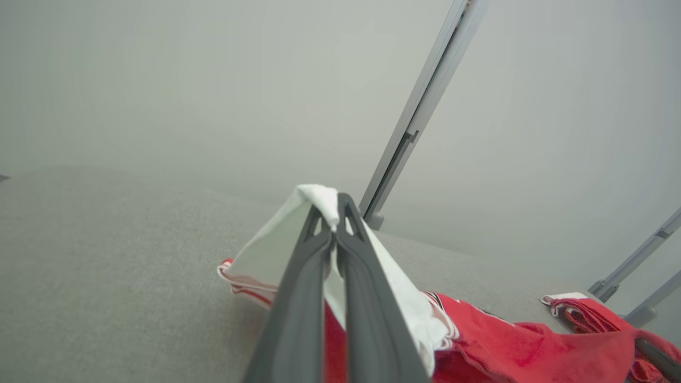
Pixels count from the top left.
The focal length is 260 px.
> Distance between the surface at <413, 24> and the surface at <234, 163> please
52 centimeters or so.
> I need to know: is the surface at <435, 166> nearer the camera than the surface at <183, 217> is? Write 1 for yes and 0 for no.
0
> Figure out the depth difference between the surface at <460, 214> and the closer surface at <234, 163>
The surface at <460, 214> sits 14 centimeters further back.
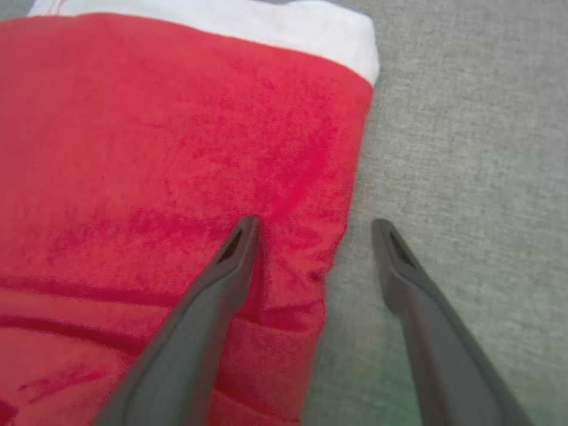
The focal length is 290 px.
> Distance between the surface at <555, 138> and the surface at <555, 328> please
6 centimeters or so.
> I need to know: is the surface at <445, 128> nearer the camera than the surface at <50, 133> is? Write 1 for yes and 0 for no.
1
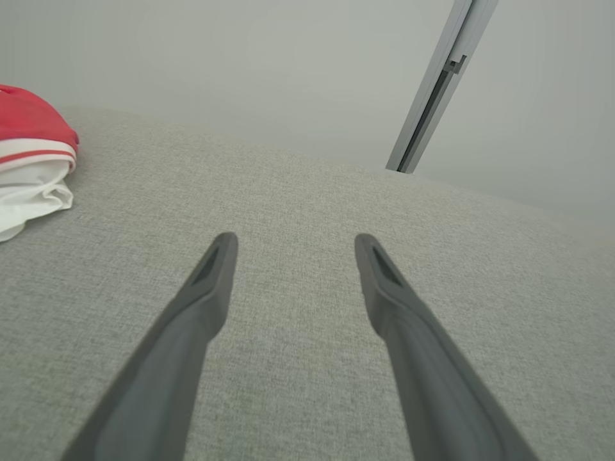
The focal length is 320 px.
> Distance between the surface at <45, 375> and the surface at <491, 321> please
27 centimeters or so.
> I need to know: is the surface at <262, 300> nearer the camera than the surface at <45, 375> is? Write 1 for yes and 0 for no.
0
